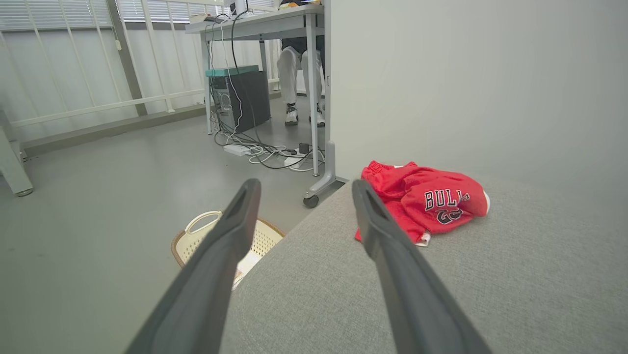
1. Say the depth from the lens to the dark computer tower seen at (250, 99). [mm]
1998mm.
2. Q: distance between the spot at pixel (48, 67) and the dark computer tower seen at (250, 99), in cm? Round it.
165cm.
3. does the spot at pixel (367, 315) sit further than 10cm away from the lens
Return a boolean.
True
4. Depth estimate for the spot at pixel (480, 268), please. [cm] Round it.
26cm.
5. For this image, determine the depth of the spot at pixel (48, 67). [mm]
1806mm.
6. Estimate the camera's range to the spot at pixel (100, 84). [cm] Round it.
209cm.
